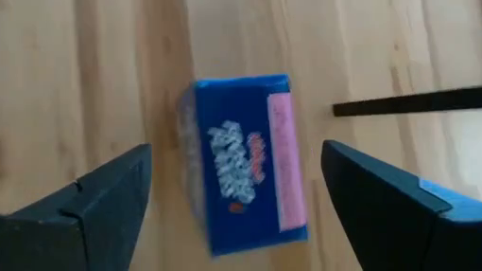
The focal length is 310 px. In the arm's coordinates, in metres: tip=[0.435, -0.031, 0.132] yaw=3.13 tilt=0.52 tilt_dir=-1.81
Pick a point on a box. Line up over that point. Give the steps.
Box: at (235, 111)
Spot straight below the gripper: (232, 152)
Offset right in the picture ≈ 0.002 m
Offset up in the picture ≈ 0.016 m
Picture right, in the arm's axes = (cos(yaw), sin(yaw)) = (cos(3.13), sin(3.13)) = (-1.000, 0.012)
Picture up, in the arm's axes = (-sin(yaw), cos(yaw)) = (-0.012, -1.000)
Move = offset right × picture right + offset up × picture up = 0.002 × (-1.000, 0.012) + 0.016 × (-0.012, -1.000) = (-0.002, -0.016) m
New position = tip + move = (0.435, -0.031) + (-0.002, -0.016) = (0.433, -0.047) m
Length of the move = √((-0.002)² + (-0.016)²) = 0.016 m
Already lined up (within 0.02 m)? 0.016 < 0.02, so yes
